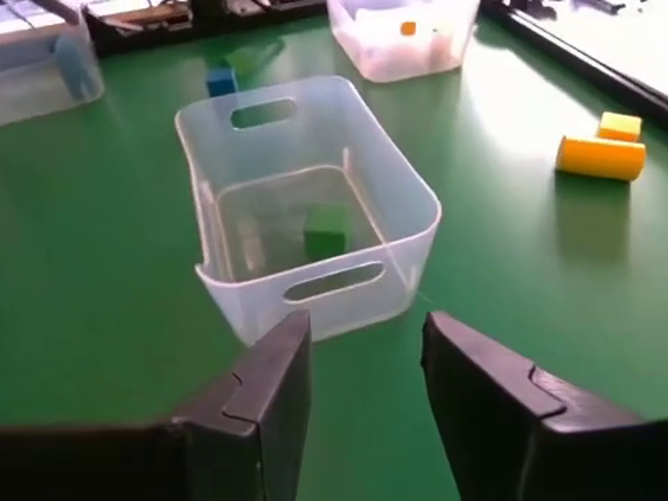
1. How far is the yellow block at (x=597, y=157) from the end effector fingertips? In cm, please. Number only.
34.4
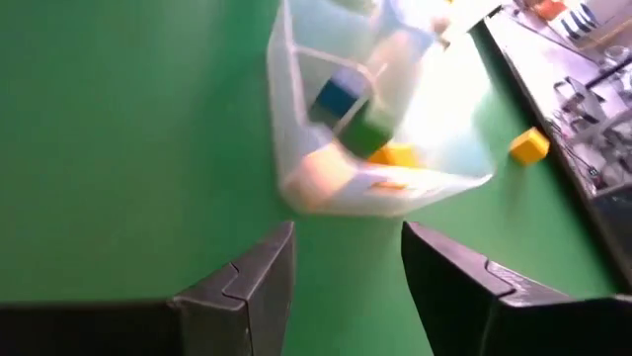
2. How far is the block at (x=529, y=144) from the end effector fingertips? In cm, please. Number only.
38.9
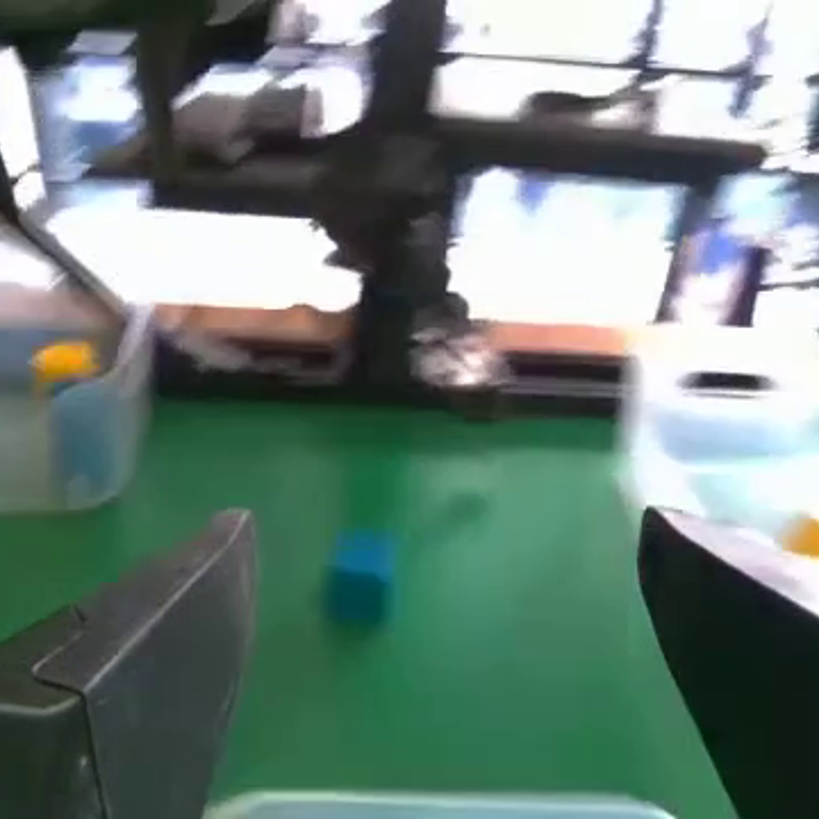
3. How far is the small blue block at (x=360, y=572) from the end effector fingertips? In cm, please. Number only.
23.5
